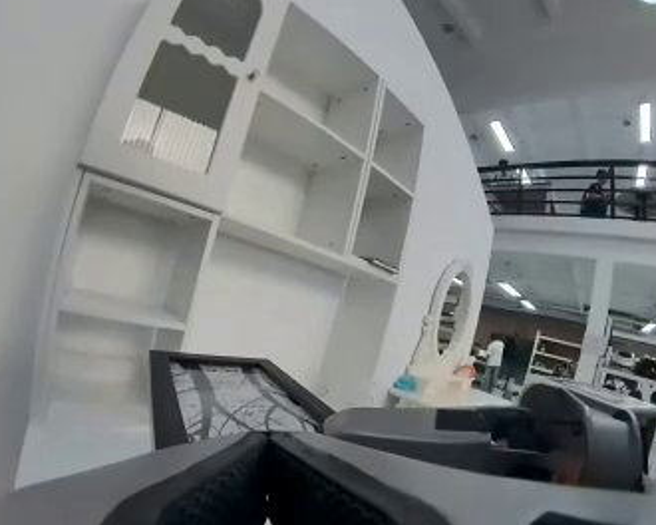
Q1. Estimate the distance between the camera and point x=303, y=249. [mm]
A1. Its depth is about 841mm.

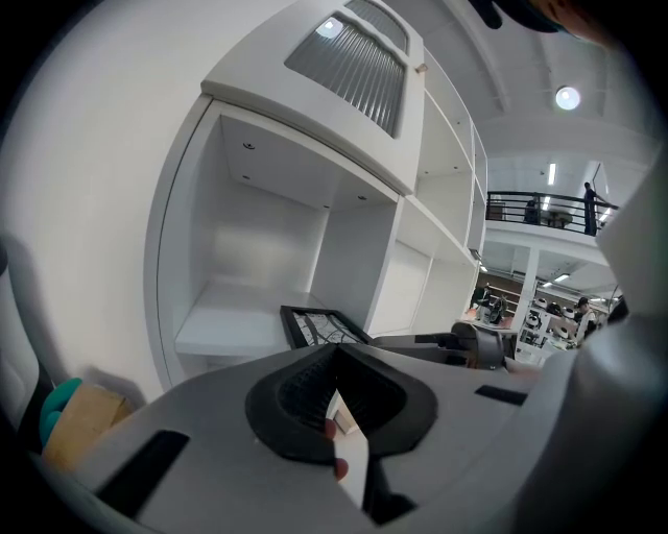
Q2. Estimate the distance between the camera and point x=444, y=291. [mm]
A2. Its depth is about 750mm.

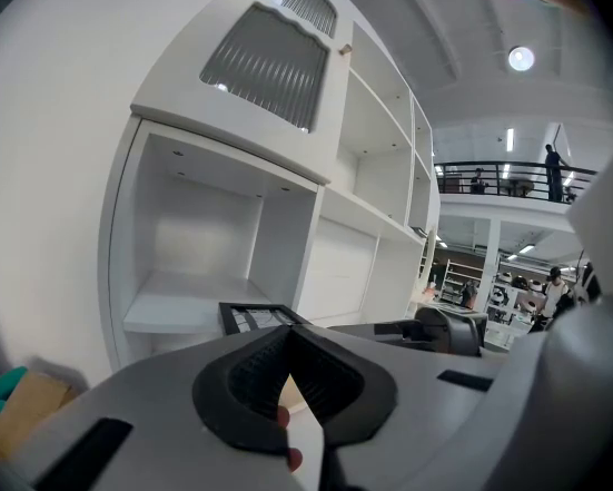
Q3. Estimate the distance between the camera and point x=385, y=202. [mm]
A3. Its depth is about 613mm.

